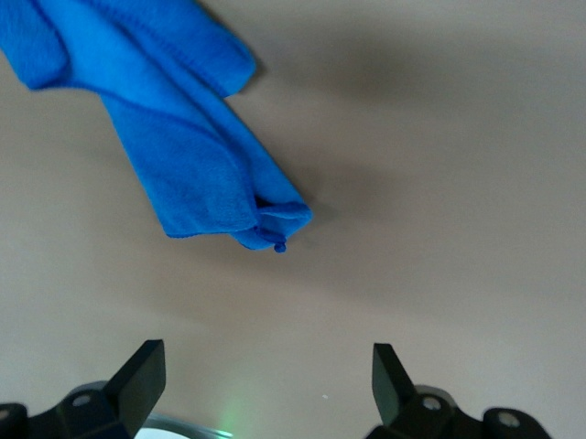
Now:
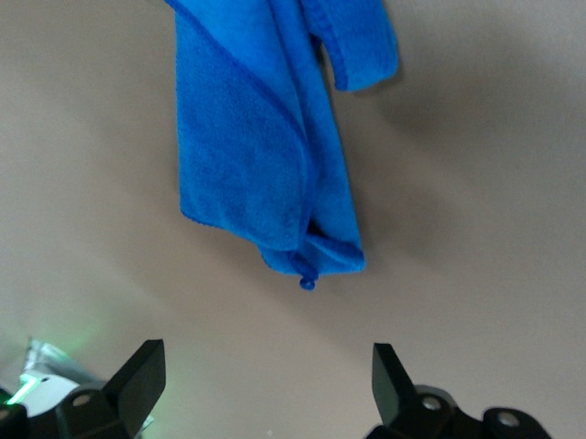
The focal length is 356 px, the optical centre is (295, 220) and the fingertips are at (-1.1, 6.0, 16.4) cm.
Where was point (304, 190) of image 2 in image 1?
[240, 177]
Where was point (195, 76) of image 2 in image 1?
[131, 131]
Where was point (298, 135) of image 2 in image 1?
[214, 139]
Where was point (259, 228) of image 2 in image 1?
[222, 218]
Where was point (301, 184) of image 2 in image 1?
[236, 173]
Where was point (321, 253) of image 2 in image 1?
[277, 219]
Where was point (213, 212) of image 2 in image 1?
[188, 223]
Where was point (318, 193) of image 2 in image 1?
[252, 175]
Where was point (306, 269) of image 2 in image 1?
[274, 237]
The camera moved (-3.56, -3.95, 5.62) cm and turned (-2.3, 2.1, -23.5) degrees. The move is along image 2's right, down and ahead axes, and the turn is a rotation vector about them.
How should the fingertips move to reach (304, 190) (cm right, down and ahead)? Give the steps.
Match in image 1: (240, 177)
Lens distortion: small
With the camera's turn undone = (240, 177) rotated by (2.3, -2.1, 23.5) degrees = (251, 141)
Parallax in x = 251 − 304 = -53 px
Pixels from centre = 251 − 295 = -44 px
Depth = (focal length × move right − pixels from centre × move ahead) / parallax = (356 × (-3.56) − (-44) × 5.62) / (-53) = (-1267.36 − (-247.28)) / (-53) = -1020.08 / (-53) = 19.2 cm
Right of the camera = (x − centre x) × depth / focal length = (304 − 295) × 19.2 / 356 = 0.5 cm
Down from the camera = (y − centre y) × depth / focal length = (190 − 220) × 19.2 / 356 = -1.6 cm
Offset = (right, down, depth) − fingertips = (0.5, -1.6, 19.2) − (-1.1, 6.0, 16.4) = (1.6, -7.6, 2.8) cm
Would the fingertips close on that exact spot? no
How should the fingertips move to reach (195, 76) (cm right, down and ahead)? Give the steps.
Match in image 1: (131, 131)
Lens distortion: small
With the camera's turn undone = (131, 131) rotated by (2.3, -2.1, 23.5) degrees = (167, 52)
Parallax in x = 167 − 195 = -28 px
Pixels from centre = 167 − 295 = -128 px
Depth = (focal length × move right − pixels from centre × move ahead) / parallax = (356 × (-3.56) − (-128) × 5.62) / (-28) = (-1267.36 − (-719.36)) / (-28) = -548 / (-28) = 19.6 cm
Right of the camera = (x − centre x) × depth / focal length = (195 − 295) × 19.6 / 356 = -5.5 cm
Down from the camera = (y − centre y) × depth / focal length = (76 − 220) × 19.6 / 356 = -7.9 cm
Offset = (right, down, depth) − fingertips = (-5.5, -7.9, 19.6) − (-1.1, 6.0, 16.4) = (-4.4, -13.9, 3.2) cm
Would the fingertips close on that exact spot? no
